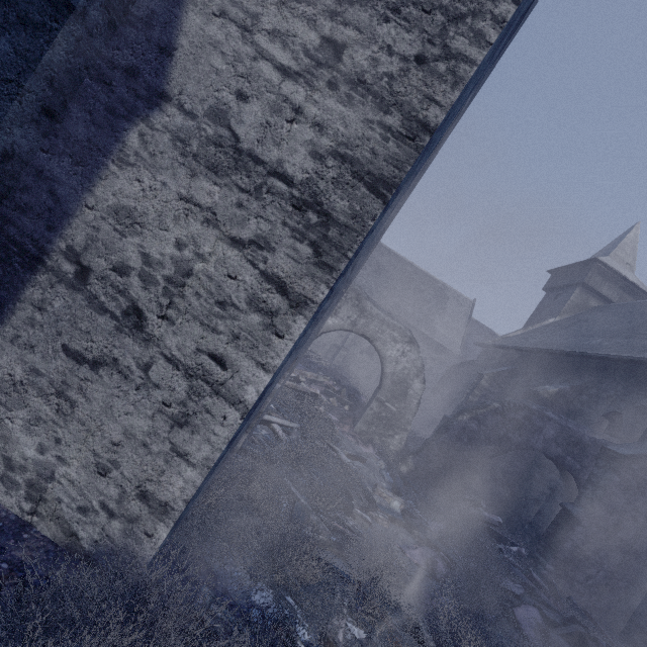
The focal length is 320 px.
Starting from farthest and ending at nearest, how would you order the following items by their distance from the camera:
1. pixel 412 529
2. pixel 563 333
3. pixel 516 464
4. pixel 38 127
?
pixel 563 333
pixel 516 464
pixel 412 529
pixel 38 127

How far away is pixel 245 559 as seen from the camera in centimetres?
328

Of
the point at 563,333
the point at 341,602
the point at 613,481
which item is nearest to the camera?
the point at 341,602

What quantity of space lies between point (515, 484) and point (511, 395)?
4692mm

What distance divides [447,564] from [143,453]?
20.0ft

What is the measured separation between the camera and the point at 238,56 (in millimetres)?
2482

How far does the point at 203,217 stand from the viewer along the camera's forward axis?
2.46 meters

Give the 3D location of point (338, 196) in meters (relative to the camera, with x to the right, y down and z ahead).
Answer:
(0.11, -0.96, 2.44)

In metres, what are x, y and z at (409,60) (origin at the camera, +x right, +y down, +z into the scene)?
(0.65, -1.99, 2.45)

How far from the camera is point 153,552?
2.41 m

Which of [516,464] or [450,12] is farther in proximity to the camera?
[516,464]

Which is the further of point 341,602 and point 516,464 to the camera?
point 516,464

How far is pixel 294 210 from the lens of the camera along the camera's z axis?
244 cm

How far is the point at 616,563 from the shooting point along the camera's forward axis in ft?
25.6

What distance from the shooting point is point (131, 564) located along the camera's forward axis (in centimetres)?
223

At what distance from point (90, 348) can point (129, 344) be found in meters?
0.31

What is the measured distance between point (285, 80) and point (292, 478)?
16.6 ft

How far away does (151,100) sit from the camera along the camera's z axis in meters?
2.49

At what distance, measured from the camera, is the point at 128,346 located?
246 centimetres

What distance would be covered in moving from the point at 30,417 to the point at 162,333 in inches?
47.0

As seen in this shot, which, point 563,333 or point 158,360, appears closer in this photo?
point 158,360

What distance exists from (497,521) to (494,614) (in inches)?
229

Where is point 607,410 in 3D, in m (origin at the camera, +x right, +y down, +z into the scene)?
(9.22, 2.84, 10.52)
